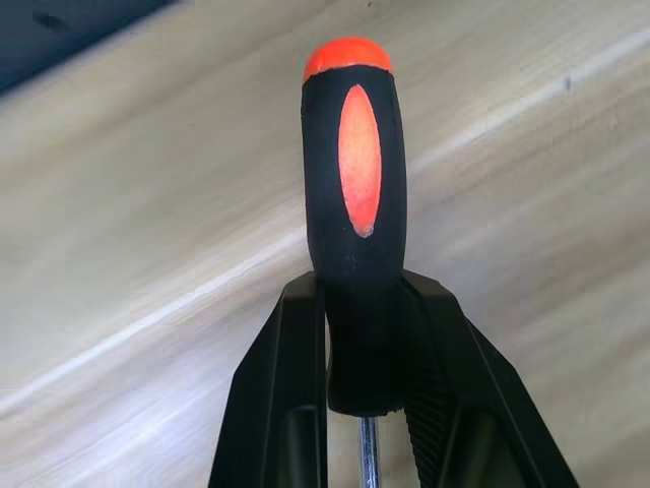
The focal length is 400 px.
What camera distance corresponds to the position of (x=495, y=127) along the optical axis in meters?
0.13

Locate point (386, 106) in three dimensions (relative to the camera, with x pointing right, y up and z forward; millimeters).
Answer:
(14, 30, 86)

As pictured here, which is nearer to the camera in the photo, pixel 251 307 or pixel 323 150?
pixel 323 150

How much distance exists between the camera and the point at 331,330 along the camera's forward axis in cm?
8.8

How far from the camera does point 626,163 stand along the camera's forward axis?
12.3 centimetres

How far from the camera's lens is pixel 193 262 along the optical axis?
132mm

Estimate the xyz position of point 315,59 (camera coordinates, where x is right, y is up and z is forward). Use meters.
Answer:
(-0.002, 0.042, 0.090)

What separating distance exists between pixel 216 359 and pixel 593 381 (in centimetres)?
11.3

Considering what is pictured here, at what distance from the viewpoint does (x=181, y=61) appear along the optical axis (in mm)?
146

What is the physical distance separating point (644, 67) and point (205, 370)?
0.564ft

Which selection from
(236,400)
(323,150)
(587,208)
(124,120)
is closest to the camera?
(236,400)

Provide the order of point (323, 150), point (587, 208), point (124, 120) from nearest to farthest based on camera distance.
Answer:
1. point (323, 150)
2. point (587, 208)
3. point (124, 120)

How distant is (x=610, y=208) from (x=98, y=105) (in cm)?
17.9

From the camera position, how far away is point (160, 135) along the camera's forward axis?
5.57 inches

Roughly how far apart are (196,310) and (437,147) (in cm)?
9.5

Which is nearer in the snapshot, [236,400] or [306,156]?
[236,400]

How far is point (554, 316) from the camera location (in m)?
0.12

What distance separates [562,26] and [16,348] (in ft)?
0.70

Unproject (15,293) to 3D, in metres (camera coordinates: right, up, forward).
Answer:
(-0.107, -0.017, 0.137)

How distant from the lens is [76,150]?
144mm

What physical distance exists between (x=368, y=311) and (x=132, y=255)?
9.0 centimetres

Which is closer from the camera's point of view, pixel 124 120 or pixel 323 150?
pixel 323 150

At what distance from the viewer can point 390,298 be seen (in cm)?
8.6
